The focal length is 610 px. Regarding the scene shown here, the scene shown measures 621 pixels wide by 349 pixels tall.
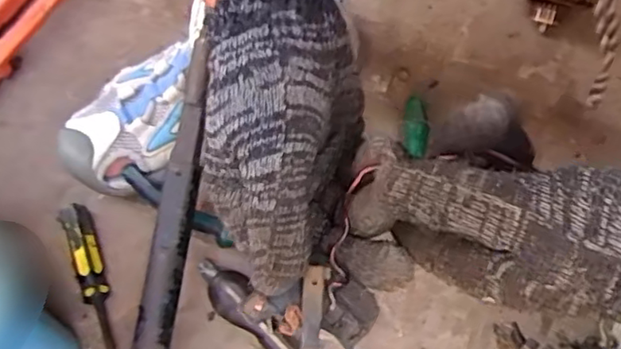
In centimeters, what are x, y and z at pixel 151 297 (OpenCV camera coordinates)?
(-10.7, 8.3, 42.8)

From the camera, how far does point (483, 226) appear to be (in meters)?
0.209

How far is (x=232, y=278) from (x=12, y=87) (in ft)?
0.965

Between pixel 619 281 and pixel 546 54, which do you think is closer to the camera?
pixel 619 281

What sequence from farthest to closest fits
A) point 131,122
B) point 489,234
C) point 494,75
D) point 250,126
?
1. point 494,75
2. point 131,122
3. point 250,126
4. point 489,234

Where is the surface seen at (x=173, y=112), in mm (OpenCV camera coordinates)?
(-105, -48, 485)

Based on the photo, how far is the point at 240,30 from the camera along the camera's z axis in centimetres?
24.9

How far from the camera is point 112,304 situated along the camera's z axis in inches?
19.12

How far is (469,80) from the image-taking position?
548mm

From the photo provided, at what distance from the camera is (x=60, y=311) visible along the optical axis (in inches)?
19.61

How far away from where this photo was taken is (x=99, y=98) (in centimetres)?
51.7

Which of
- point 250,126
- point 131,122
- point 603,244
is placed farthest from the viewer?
point 131,122

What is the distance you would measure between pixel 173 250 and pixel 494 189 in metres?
0.280

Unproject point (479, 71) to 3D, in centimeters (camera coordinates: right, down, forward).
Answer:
(15.6, -9.6, 55.2)

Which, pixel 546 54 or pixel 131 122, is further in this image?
pixel 546 54

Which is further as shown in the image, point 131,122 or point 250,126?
point 131,122

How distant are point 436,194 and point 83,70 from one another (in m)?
0.471

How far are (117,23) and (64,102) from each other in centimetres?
9.6

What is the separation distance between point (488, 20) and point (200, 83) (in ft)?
0.968

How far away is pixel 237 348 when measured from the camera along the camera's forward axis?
469mm

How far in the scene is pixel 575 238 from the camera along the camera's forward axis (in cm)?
19.1

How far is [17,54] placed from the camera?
1.949 ft

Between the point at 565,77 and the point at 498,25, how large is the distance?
0.267 ft
